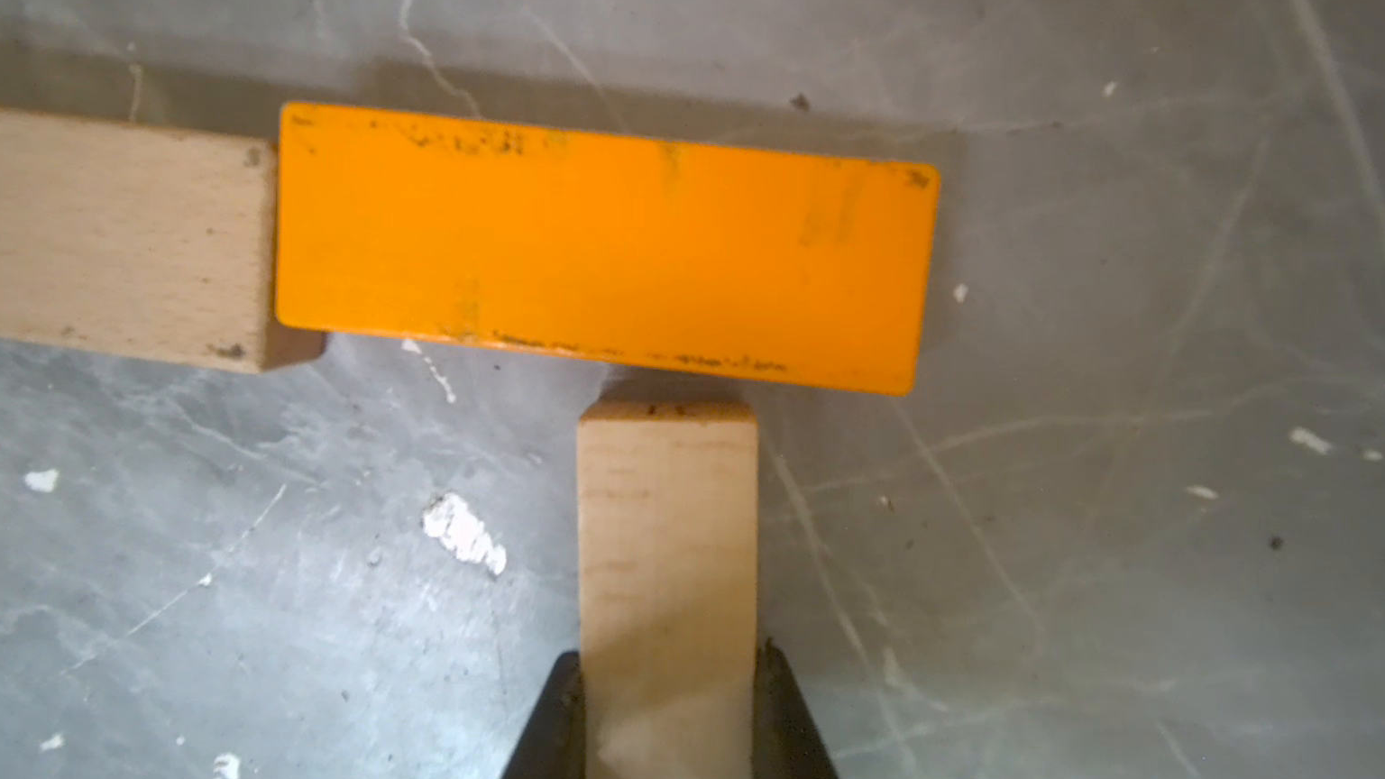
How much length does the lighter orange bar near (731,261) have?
3.4in
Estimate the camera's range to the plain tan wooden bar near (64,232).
3.3in
